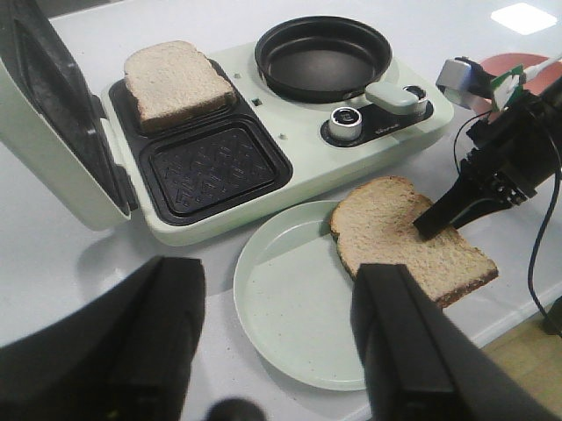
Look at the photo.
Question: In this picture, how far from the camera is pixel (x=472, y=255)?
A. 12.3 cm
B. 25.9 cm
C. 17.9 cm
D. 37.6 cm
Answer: D

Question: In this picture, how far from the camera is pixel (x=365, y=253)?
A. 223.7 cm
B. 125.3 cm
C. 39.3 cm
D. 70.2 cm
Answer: C

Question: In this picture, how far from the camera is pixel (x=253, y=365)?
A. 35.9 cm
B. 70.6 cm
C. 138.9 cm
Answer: A

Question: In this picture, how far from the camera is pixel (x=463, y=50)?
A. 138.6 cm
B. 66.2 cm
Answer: B

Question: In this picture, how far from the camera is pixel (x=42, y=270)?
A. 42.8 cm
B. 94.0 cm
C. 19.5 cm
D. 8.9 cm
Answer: A

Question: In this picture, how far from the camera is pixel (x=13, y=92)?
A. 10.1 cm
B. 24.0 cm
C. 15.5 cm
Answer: B

